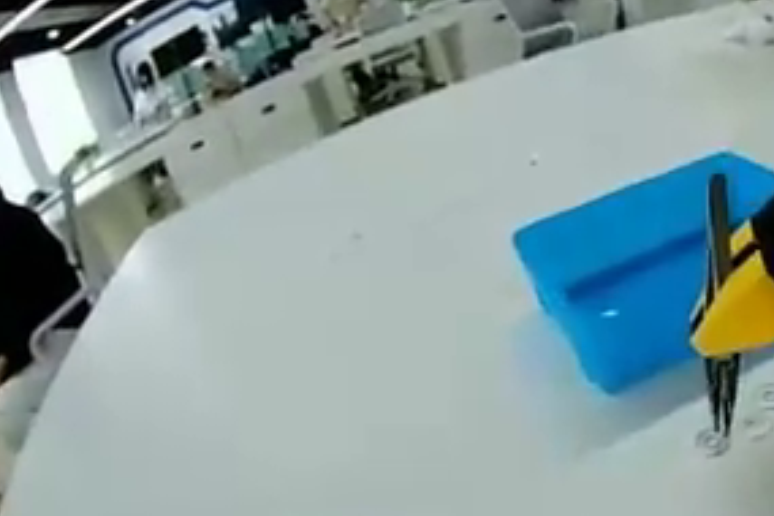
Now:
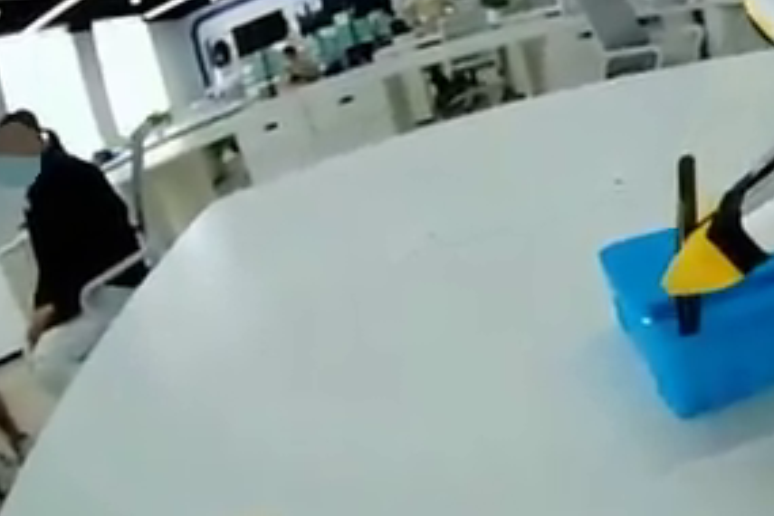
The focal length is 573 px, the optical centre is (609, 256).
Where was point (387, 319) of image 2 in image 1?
[321, 327]
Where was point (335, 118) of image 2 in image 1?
[259, 128]
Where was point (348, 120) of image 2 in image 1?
[273, 130]
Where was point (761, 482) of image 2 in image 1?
[693, 449]
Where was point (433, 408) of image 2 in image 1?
[372, 411]
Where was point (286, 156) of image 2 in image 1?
[214, 173]
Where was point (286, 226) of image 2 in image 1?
[218, 246]
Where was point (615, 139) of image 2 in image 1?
[531, 121]
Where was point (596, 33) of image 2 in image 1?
[510, 15]
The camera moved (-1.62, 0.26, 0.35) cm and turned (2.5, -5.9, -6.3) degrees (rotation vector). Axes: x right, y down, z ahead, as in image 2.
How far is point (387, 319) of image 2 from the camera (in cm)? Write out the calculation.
Match in image 1: (321, 327)
Lens distortion: too large to triangulate
Estimated depth ≈ 43.9 cm
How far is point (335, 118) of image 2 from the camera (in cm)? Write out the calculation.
Match in image 1: (259, 128)
Lens distortion: too large to triangulate
Estimated depth ≈ 235.4 cm
